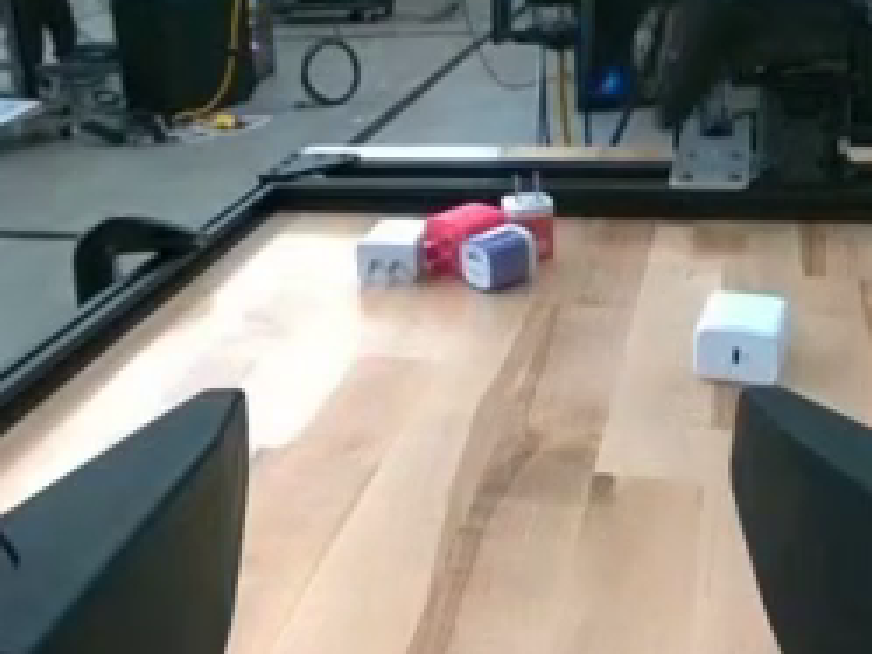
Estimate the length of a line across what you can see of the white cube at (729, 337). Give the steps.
Physical span ≈ 4.0 cm
Edges: (695, 337), (786, 337)
Apparent span = 786 − 695 = 91 px
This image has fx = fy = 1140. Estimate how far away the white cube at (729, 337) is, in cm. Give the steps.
Depth = focal length × physical span ÷ apparent span = 1140 × 4.0 ÷ 91 = 50.1 cm
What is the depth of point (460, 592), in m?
0.392
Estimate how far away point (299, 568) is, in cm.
41.3
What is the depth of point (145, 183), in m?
3.967
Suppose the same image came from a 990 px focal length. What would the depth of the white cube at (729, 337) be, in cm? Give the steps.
Depth = focal length × physical span ÷ apparent span = 990 × 4.0 ÷ 91 = 43.5 cm
